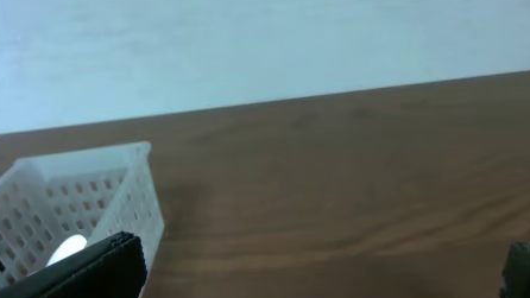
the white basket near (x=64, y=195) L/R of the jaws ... left
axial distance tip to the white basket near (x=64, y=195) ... 21.7 cm
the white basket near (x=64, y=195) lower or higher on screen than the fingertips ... higher
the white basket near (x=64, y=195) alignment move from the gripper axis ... left: 23.4 cm, then down: 12.8 cm
